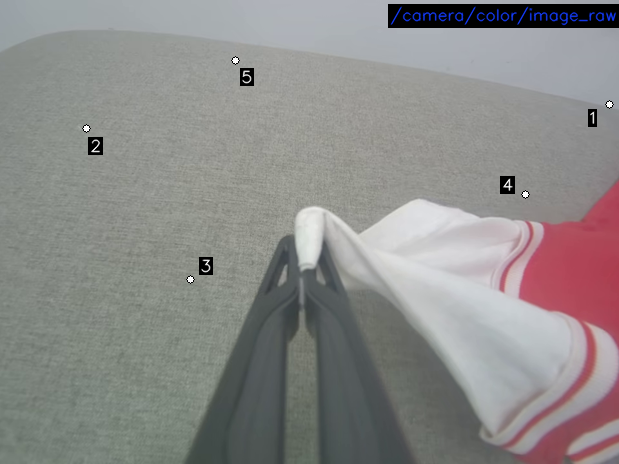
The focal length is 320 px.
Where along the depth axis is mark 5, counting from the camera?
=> Mark 5 sits 34.6 cm from the camera.
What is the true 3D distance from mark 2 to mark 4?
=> Straight-line distance, mark 2 to mark 4: 33.7 cm.
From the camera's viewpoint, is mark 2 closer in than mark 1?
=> yes
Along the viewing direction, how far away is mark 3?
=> The camera is separated from mark 3 by 16.8 cm.
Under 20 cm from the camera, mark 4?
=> no
